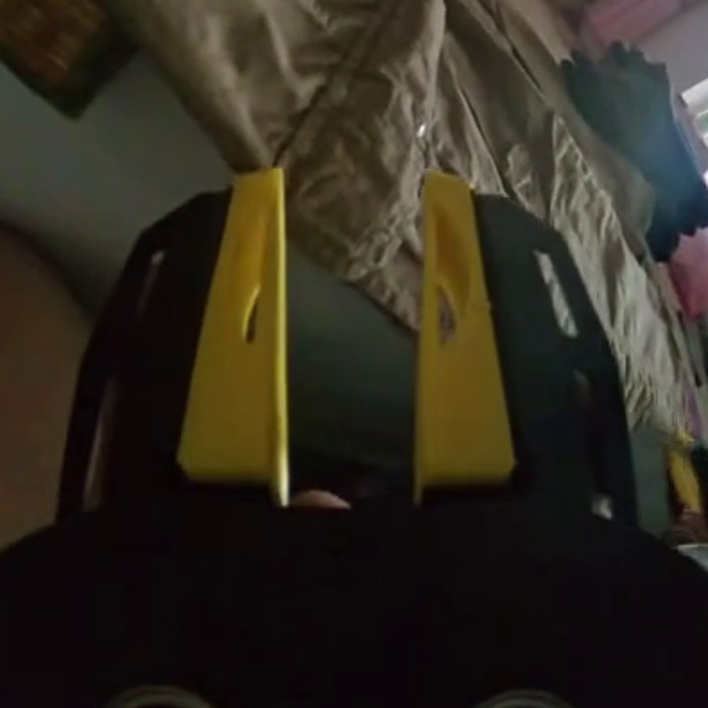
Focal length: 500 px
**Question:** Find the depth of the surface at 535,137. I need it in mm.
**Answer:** 469

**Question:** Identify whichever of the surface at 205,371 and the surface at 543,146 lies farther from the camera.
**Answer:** surface at 543,146

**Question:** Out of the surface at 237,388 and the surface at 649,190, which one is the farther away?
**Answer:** surface at 649,190

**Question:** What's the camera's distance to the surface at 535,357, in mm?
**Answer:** 81

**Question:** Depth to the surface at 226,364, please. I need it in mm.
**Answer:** 80

